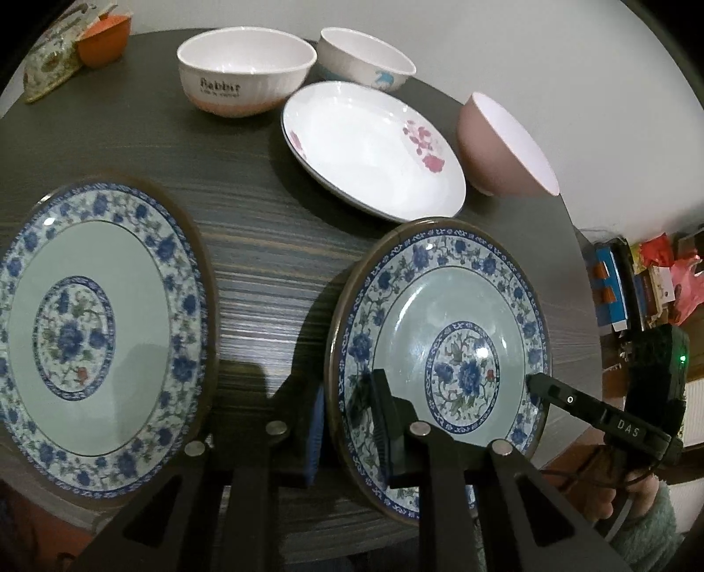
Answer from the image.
Does the spot at pixel <283, 472> or the dark striped table at pixel <263, 246> sit farther from the camera? Tell me briefly.
The dark striped table at pixel <263, 246>, it's more distant.
how far the dark striped table at pixel <263, 246> from the spot at pixel <471, 236>
Answer in millimeters. Roughly is fine. Tell me briefly.
That's roughly 138mm.
How far into the scene is the spot at pixel <482, 425>, counting from the camera in millimeters? Roughly is fine. Tell me briefly.
The depth is 159mm.
Determine the distance from the spot at pixel <346, 223> to the pink bowl at pixel <497, 145>. Answer in millimeters. Roughly is fine. Tell me briefly.
Roughly 165mm.
From the camera, how far is the blue-and-white flowered plate at pixel <440, 308> in millimeters? Roughly is fine. Tell me briefly.
Maybe 165mm.
What's the camera depth reading for the pink bowl at pixel <497, 145> in millimeters? Roughly is fine. Tell me briefly.
I'd estimate 192mm.
Tell me the distance from the viewpoint to the spot at pixel <471, 236>. Answer in millimeters. Roughly is fine. Tell me briefly.
About 170mm.
